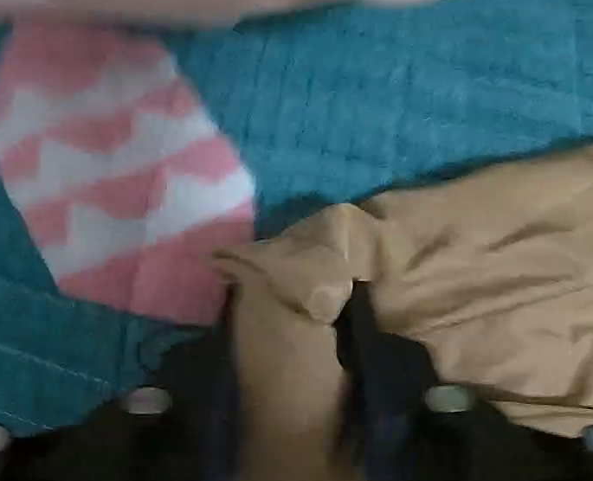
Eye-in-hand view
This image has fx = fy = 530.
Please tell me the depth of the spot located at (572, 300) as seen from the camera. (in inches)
Somewhere near 4.9in.
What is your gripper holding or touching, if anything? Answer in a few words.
A piece of tan fabric
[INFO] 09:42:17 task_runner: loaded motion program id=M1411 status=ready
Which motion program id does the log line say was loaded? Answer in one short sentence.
The loaded motion program id is M1411.
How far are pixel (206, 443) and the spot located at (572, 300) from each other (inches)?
About 3.9in.
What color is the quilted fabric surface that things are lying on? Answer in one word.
Teal
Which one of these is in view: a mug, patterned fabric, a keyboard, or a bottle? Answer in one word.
Fabric
